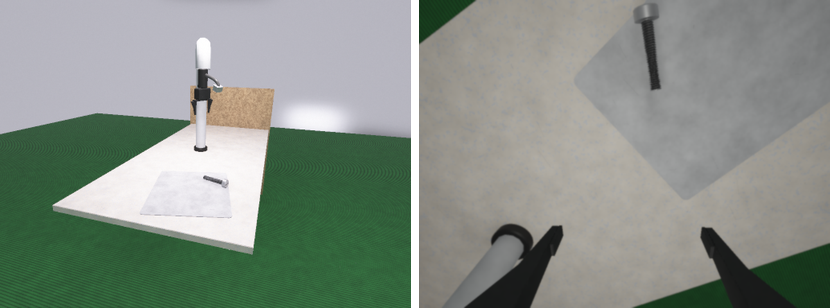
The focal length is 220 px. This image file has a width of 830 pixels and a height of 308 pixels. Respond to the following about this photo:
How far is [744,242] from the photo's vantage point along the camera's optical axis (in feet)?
1.621

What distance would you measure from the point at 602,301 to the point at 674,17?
667mm

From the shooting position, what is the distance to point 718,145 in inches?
16.35

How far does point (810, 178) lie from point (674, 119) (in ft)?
0.987

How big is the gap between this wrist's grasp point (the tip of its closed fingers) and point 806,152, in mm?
451

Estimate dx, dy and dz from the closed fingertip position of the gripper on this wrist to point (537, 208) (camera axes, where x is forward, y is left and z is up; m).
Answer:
(0.361, 0.198, -0.077)

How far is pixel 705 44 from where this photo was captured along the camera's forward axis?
356 mm

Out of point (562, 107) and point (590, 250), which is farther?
point (590, 250)

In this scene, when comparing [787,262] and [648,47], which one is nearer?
[648,47]

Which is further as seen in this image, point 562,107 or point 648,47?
point 562,107

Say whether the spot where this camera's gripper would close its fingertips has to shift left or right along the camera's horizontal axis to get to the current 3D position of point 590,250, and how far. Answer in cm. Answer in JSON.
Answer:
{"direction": "left", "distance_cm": 8.5}

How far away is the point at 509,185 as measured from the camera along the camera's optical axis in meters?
0.469

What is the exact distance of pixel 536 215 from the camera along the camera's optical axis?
1.617ft

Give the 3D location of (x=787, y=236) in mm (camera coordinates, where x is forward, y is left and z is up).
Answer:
(484, -361, -183)

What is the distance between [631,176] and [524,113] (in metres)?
0.240

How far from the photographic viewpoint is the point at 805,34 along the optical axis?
346 millimetres

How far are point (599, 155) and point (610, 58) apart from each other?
179 mm

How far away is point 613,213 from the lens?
48.2 cm

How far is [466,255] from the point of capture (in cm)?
54.5

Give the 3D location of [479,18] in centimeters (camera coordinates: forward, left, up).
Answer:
(36.0, 23.9, 22.4)

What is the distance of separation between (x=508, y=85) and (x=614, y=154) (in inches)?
9.12

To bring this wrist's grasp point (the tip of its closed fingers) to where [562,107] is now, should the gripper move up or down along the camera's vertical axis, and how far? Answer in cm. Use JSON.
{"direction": "up", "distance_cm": 13.1}

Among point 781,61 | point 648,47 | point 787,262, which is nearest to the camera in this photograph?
point 648,47

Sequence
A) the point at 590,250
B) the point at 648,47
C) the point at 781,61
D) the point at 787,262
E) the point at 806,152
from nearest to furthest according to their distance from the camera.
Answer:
the point at 648,47 → the point at 781,61 → the point at 806,152 → the point at 590,250 → the point at 787,262

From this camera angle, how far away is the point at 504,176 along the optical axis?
0.462 m

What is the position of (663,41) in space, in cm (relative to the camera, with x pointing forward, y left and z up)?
(35.7, -6.5, 18.5)

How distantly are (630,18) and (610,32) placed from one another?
38 millimetres
